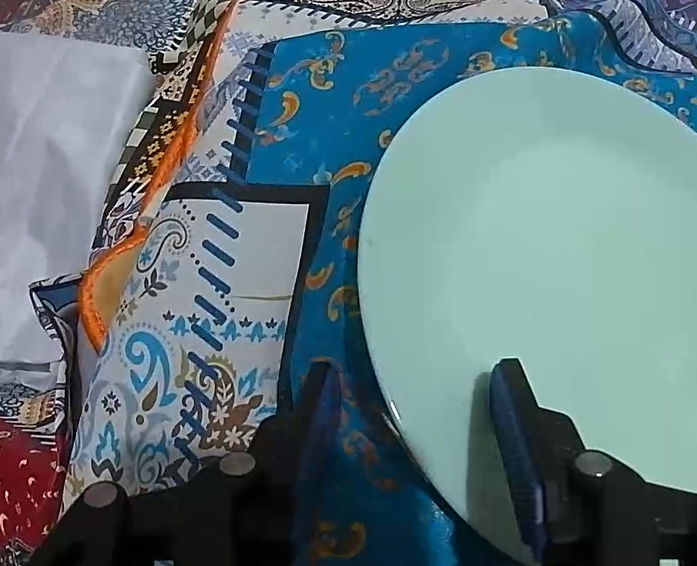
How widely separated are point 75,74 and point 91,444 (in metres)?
0.276

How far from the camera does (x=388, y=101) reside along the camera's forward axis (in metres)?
0.167

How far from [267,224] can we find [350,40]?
0.089 meters

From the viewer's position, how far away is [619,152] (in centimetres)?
15.1

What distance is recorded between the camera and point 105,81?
0.971ft

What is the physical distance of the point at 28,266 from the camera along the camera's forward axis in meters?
0.280

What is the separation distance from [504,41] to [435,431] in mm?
145

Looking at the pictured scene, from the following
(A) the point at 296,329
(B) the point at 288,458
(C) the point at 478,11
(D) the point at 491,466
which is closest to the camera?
(B) the point at 288,458

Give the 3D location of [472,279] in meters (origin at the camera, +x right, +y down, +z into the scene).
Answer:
(0.034, -0.001, 0.126)

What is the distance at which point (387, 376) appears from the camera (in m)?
0.109

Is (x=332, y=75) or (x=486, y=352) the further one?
(x=332, y=75)

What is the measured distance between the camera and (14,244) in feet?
0.913

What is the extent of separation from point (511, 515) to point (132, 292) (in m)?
0.149

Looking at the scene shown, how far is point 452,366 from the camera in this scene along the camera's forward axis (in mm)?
114

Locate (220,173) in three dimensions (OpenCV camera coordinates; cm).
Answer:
(-5.0, -4.1, 17.3)

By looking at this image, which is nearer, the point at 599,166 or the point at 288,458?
the point at 288,458

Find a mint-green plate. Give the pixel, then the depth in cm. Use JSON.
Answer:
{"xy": [571, 252], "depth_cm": 13.7}

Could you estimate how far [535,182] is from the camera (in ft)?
0.466
